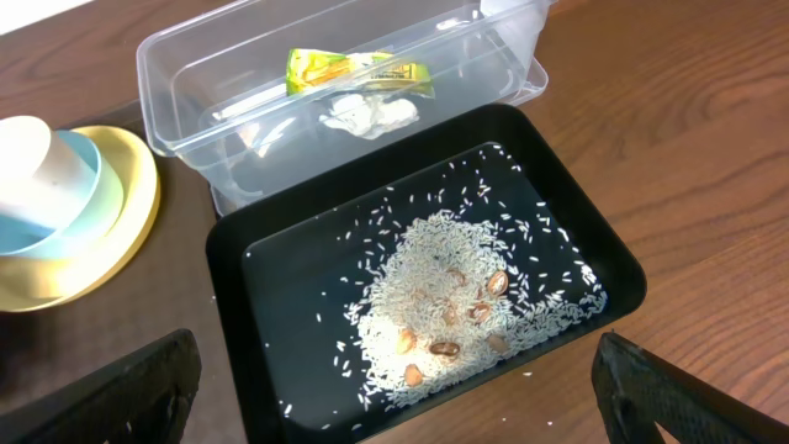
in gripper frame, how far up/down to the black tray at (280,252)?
Down by 9.0 cm

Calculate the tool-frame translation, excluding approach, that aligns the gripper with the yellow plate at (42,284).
Left by 29.9 cm, then down by 11.9 cm

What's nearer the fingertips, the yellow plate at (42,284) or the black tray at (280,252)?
The black tray

